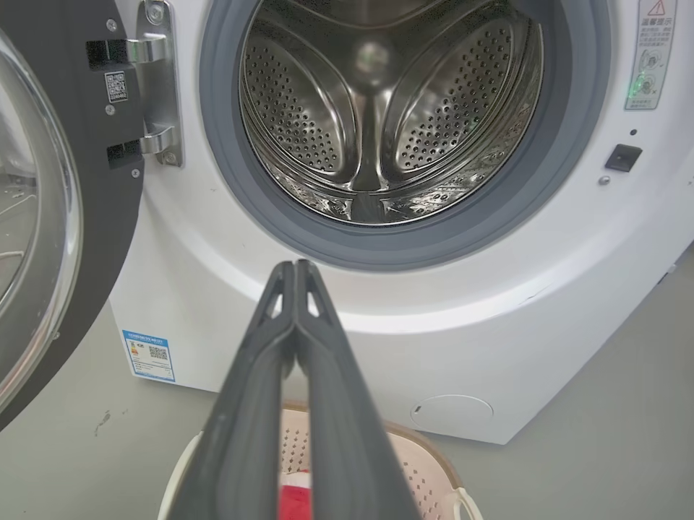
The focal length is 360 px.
the point at <596, 199> depth value - 356 millimetres
the point at <223, 287> camera distance - 416 millimetres
the point at <18, 471> distance to camera - 435 millimetres
